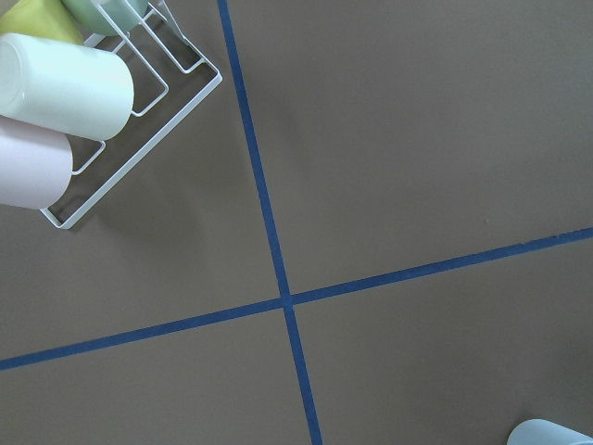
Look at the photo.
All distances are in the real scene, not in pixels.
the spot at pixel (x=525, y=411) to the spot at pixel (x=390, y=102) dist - 0.319 meters
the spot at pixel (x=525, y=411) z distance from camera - 0.394 meters
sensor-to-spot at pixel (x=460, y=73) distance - 0.436 meters
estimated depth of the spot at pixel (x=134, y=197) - 0.440 meters
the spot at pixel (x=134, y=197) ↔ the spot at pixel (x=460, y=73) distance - 0.354 meters
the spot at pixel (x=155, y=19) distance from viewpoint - 0.455 meters
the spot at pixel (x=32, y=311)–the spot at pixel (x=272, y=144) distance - 0.295 meters
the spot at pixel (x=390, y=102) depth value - 0.436 meters
